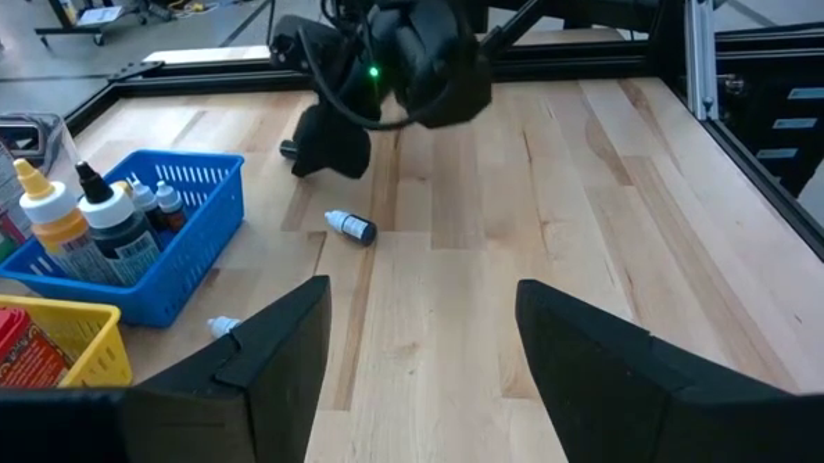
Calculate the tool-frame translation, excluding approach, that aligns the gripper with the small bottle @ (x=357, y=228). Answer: left by 3.2 cm / down by 7.4 cm
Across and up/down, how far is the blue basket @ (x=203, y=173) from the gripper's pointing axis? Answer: left by 16.9 cm / down by 4.2 cm
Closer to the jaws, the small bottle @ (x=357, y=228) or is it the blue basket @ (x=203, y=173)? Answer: the small bottle
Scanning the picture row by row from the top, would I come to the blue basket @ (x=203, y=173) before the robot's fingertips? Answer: yes
